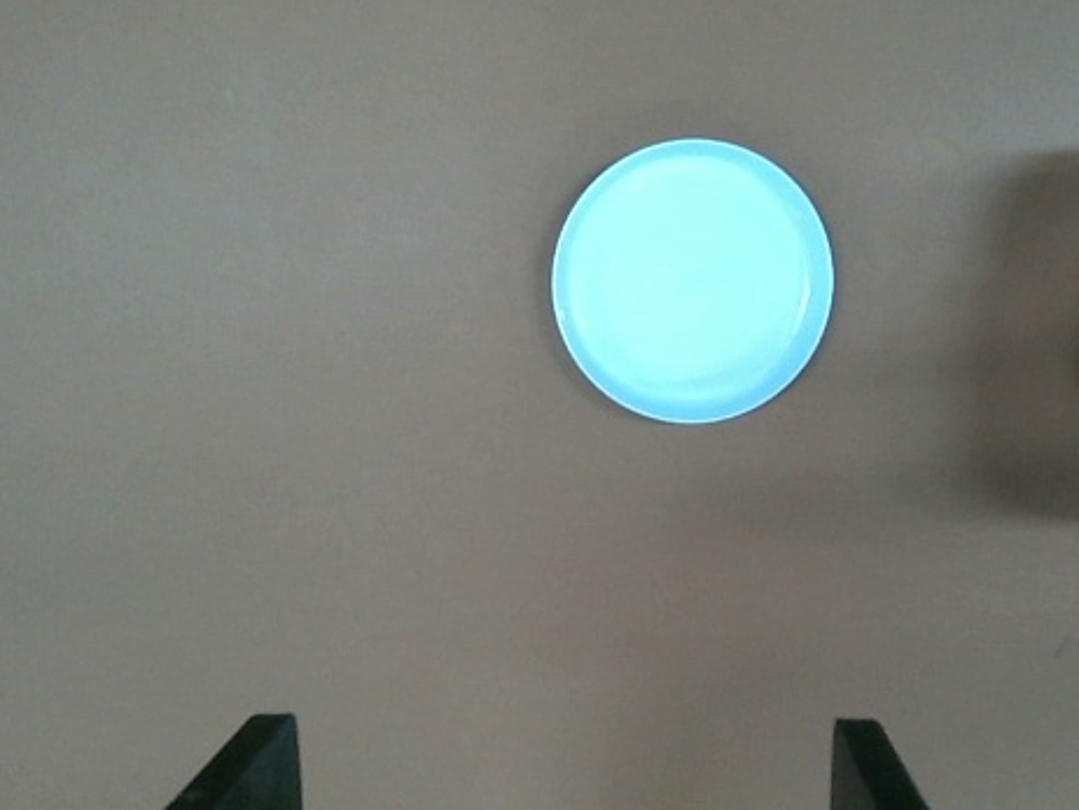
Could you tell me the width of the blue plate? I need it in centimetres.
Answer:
18.5 centimeters.
